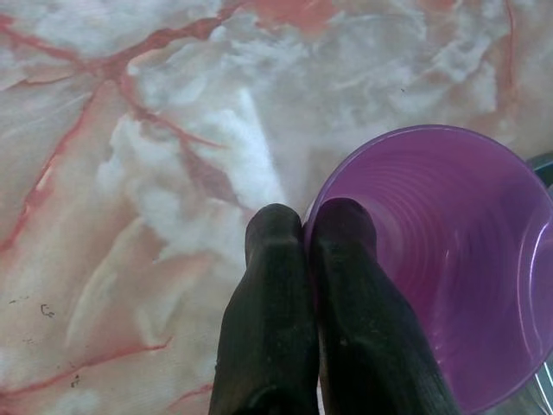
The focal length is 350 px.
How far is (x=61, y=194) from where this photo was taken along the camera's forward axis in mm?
180

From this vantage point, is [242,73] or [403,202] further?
[242,73]

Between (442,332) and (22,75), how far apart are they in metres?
0.253

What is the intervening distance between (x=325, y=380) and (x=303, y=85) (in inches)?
7.20

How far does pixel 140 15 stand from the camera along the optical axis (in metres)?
0.219

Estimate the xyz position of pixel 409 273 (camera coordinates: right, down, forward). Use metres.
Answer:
(0.054, 0.028, 0.145)

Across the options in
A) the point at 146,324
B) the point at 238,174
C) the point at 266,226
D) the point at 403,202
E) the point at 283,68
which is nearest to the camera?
the point at 266,226

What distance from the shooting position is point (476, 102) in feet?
0.710

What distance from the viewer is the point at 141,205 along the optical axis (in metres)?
0.181

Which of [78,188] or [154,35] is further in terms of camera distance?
[154,35]

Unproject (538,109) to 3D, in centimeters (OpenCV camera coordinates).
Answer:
(16.3, -6.2, 21.8)

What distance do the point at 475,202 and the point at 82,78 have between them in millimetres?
214

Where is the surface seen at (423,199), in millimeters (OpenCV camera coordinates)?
(53, -3, 129)

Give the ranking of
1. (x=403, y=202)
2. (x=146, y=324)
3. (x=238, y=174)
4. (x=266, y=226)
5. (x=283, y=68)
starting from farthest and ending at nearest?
1. (x=283, y=68)
2. (x=238, y=174)
3. (x=146, y=324)
4. (x=403, y=202)
5. (x=266, y=226)

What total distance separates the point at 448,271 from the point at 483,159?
5.5 centimetres

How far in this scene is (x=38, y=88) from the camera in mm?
198

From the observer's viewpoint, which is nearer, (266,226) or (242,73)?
(266,226)

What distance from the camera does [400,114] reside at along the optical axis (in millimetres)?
210

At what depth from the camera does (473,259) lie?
123 millimetres

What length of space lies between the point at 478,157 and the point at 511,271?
4.1 cm

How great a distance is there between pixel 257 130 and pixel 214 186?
0.041m

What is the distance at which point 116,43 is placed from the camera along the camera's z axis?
0.211 m

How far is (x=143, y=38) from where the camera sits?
214 mm
